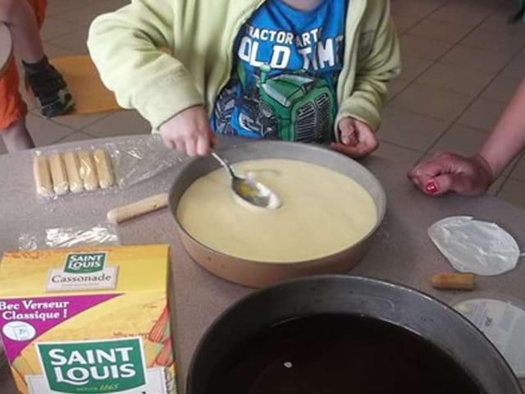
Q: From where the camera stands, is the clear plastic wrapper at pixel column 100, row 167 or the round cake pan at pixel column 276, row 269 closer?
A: The round cake pan is nearer the lens.
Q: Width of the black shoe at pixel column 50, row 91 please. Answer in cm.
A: Around 9.2 centimetres across.
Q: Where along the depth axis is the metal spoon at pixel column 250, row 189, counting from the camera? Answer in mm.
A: Depth: 1333 millimetres.
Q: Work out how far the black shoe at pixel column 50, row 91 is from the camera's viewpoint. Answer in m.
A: Close to 2.667 metres.
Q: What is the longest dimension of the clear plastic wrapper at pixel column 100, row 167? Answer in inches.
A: 8.4 inches, roughly.
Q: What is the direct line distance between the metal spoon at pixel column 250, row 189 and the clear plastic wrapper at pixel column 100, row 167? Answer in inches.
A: The distance is about 8.3 inches.
